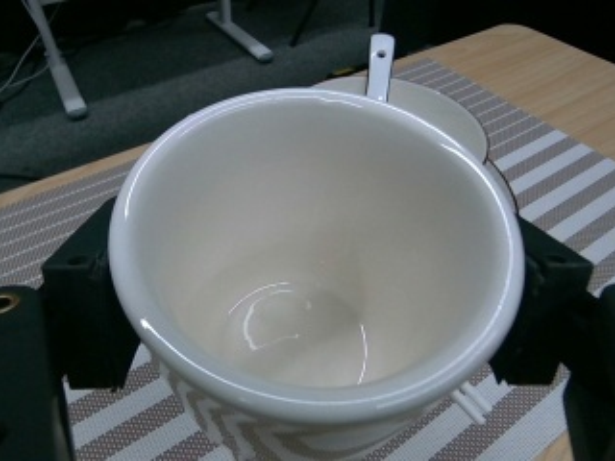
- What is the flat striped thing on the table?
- A placemat.
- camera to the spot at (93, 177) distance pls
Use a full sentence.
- The estimated depth of the spot at (93, 177) from the camera is 30.5 centimetres.
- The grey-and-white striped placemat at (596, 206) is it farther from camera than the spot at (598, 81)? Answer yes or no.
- No
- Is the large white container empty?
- Yes, the large white container is empty.
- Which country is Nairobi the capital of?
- Kenya
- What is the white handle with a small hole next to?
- The white handle is next to the rim of the large white cup.
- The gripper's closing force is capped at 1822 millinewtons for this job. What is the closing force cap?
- 1822 millinewtons
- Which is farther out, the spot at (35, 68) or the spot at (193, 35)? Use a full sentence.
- Between the spot at (35, 68) and the spot at (193, 35), the greater distance from the camera belongs to the spot at (193, 35).
